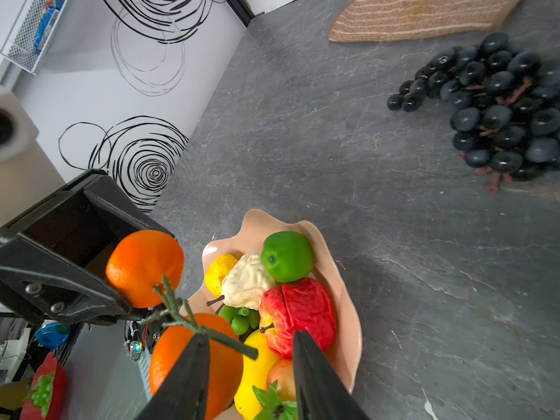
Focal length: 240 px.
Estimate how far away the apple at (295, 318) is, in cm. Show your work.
Physical size ≈ 7.4 cm
Edges: (260, 326), (334, 310)
Size in pixels = √((334 - 260)² + (326 - 310)²) = 76 px
Depth = focal length × physical size / size in pixels = 240 × 7.4 / 76 = 23.4 cm
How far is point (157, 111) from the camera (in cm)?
69.7
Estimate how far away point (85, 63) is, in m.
0.577
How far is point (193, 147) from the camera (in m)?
0.666
